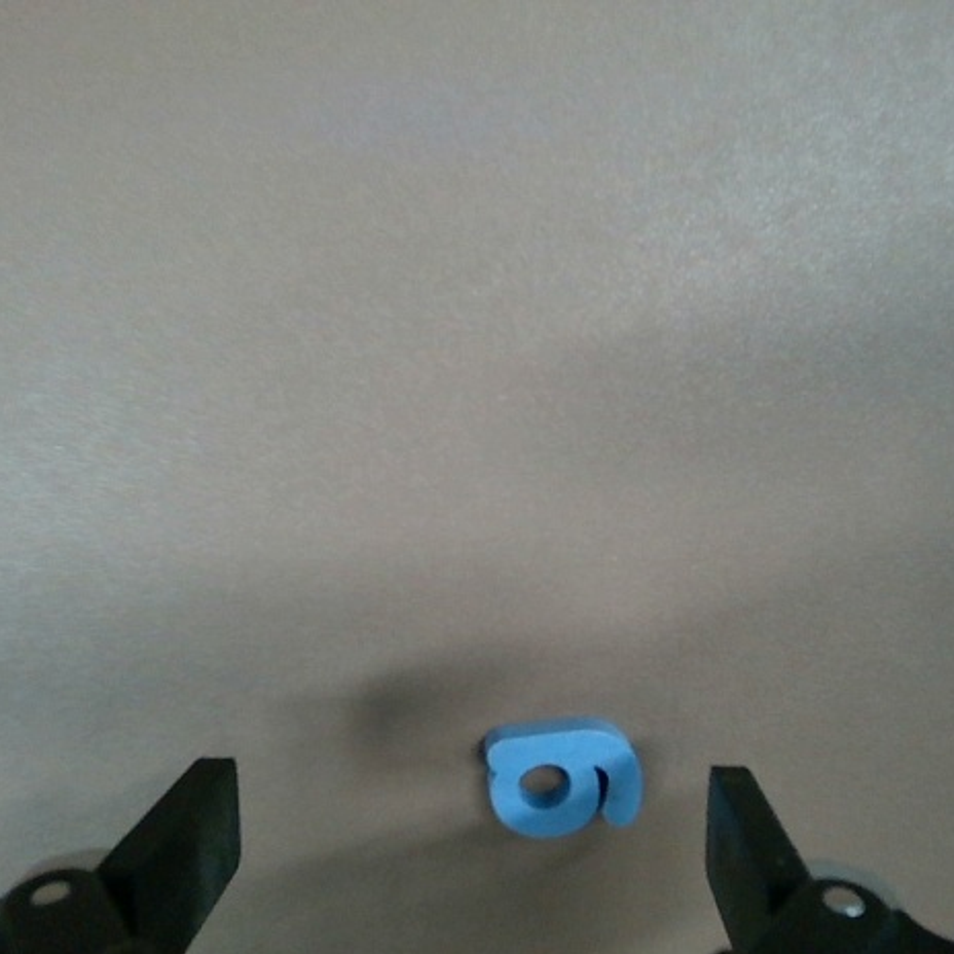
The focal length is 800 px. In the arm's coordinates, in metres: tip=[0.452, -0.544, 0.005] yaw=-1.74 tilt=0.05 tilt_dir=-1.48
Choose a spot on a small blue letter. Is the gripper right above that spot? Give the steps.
Small blue letter: pixel (593, 751)
Where the gripper would land: (475, 775)
Offset right in the picture ~ 0.026 m
Offset up in the picture ~ 0.008 m
Picture right, in the arm's axes = (cos(yaw), sin(yaw)) = (cos(-1.74), sin(-1.74)) = (-0.168, -0.986)
Picture up, in the arm's axes = (-sin(yaw), cos(yaw)) = (0.986, -0.168)
Move = offset right * picture right + offset up * picture up = 0.026 * (-0.168, -0.986) + 0.008 * (0.986, -0.168) = (0.004, -0.027) m
Goal = tip + move = (0.452, -0.544) + (0.004, -0.027) = (0.456, -0.571) m
Distance to move = sqrt(0.004**2 + (-0.027)**2) = 0.027 m
Lined up (within 0.02 m)? 0.027 >= 0.02, so no
